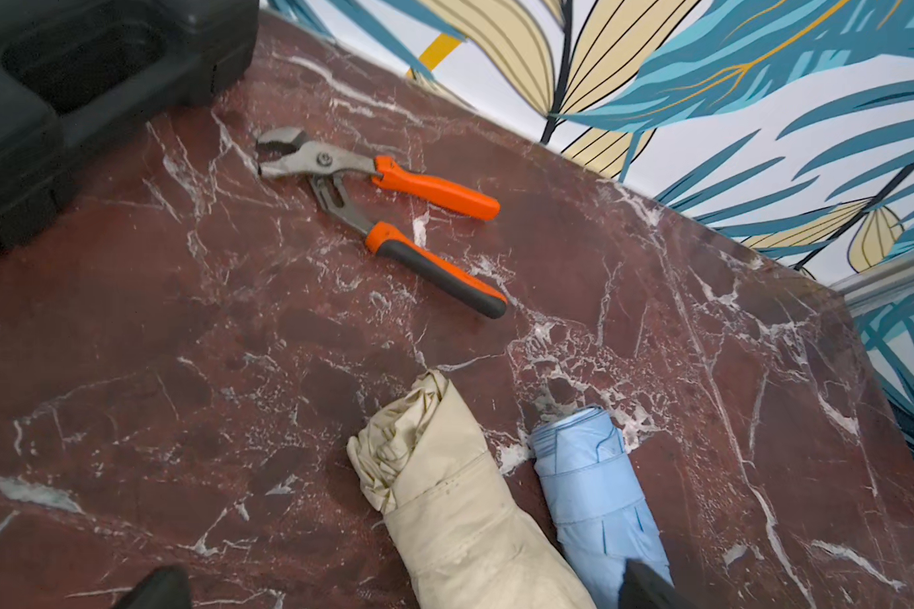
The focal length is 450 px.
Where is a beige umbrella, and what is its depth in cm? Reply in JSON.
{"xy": [508, 606], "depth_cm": 19.6}
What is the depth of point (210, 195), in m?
0.283
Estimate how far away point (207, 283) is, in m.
0.260
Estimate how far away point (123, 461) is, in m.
0.209
